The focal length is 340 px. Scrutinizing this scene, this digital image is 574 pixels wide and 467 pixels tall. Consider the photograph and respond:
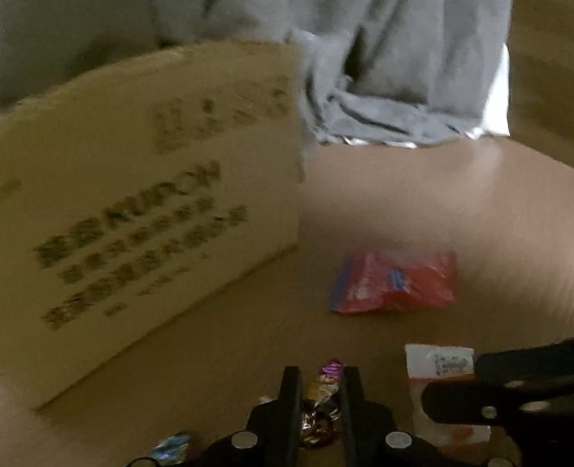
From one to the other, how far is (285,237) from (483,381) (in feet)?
0.558

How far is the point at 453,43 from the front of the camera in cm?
40.4

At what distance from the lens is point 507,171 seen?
0.395 meters

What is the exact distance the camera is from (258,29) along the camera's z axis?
0.246 m

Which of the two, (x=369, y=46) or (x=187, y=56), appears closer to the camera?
(x=187, y=56)

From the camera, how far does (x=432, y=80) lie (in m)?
0.421

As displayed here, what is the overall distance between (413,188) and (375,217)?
0.082 meters

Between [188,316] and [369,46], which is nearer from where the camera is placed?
[188,316]

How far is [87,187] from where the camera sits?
12.9 centimetres

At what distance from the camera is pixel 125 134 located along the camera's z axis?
13.1cm

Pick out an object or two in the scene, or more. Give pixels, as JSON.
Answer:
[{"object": "small wrapped candy", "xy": [322, 401]}]

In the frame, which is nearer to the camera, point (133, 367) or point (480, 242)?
point (133, 367)

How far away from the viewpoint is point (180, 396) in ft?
0.521

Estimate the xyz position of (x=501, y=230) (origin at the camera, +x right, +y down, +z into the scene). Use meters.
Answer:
(0.204, -0.011, 0.276)

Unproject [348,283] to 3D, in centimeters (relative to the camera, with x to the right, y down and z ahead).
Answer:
(3.9, 3.2, 21.1)

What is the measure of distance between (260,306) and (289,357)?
0.044 m

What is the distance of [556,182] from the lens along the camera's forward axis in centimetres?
38.7

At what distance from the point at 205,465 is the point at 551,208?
0.436m
